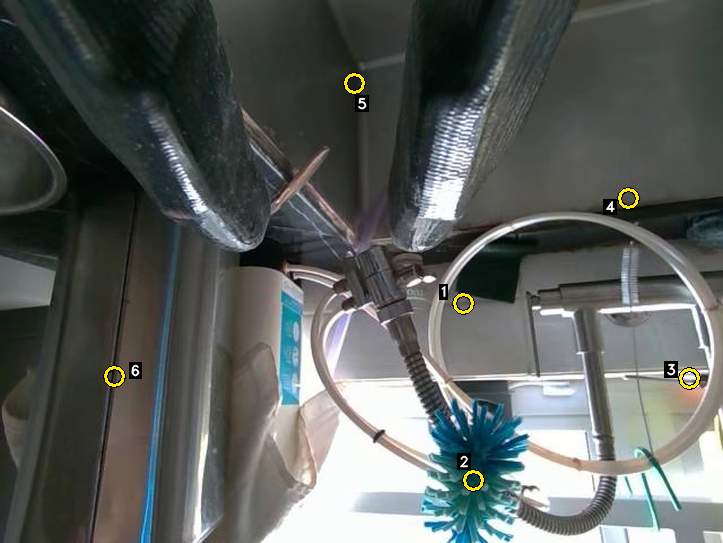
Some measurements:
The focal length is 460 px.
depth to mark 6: 27 centimetres
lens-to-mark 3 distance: 42 centimetres
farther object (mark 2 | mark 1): Mark 1
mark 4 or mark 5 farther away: Mark 5
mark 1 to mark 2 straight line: 23 centimetres
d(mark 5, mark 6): 38 centimetres
